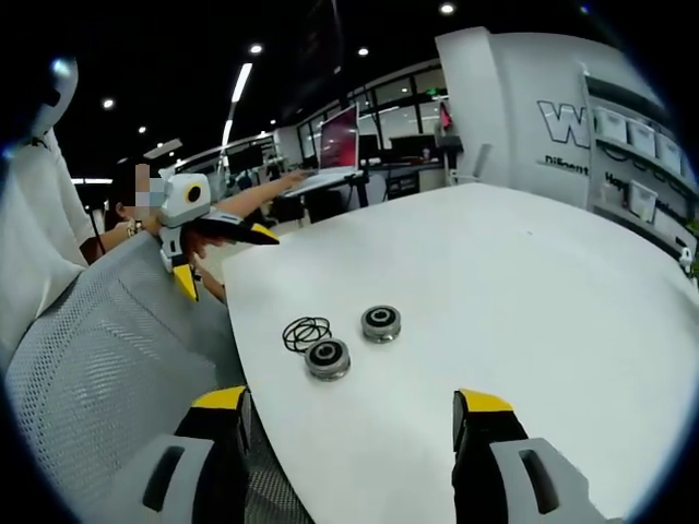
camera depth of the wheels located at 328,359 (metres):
0.20
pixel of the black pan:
no black pan in view
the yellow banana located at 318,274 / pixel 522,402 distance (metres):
no yellow banana in this image
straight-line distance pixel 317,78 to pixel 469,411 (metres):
4.07
